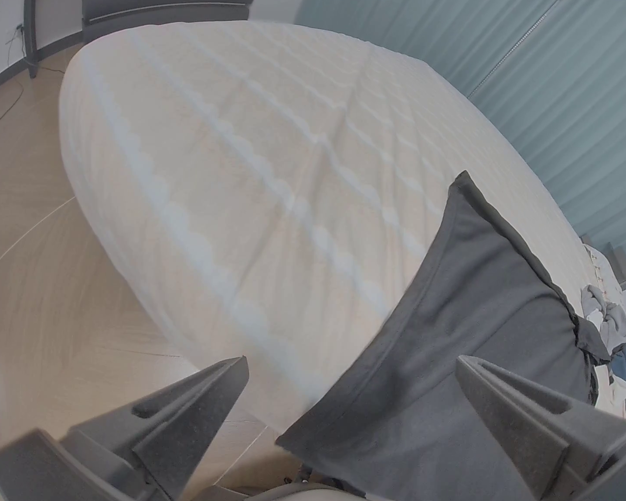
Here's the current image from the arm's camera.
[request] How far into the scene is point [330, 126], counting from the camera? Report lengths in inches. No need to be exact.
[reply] About 9 inches from the camera.
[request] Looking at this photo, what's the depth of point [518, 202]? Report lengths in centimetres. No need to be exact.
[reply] Around 40 centimetres.
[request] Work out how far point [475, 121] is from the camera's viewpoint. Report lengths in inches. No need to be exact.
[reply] Roughly 25 inches from the viewpoint.
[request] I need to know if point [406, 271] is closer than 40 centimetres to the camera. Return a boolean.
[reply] True
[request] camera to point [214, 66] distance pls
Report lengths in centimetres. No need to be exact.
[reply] Its depth is about 23 centimetres.
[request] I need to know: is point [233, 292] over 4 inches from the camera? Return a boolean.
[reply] True
